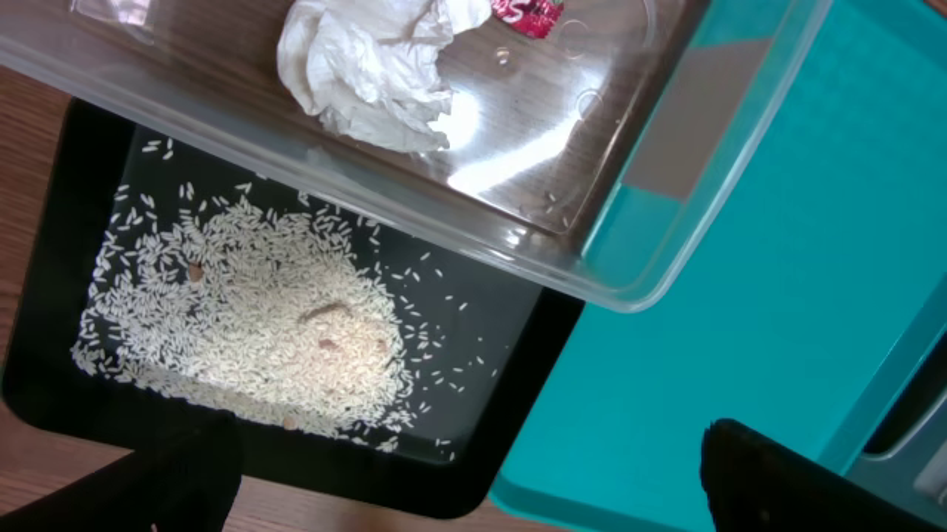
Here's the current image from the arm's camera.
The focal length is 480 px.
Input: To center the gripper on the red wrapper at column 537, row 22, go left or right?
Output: right
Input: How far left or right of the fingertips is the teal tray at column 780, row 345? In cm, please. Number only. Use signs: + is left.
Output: -23.2
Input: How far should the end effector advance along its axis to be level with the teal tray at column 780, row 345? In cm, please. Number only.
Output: 23.0
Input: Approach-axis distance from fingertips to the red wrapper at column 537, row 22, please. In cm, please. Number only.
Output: 21.8
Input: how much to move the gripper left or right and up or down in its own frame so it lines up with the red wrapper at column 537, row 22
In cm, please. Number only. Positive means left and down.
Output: (-3.4, -7.7)
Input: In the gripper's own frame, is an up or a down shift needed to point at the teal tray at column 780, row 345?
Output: down
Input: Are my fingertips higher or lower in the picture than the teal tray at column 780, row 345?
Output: lower
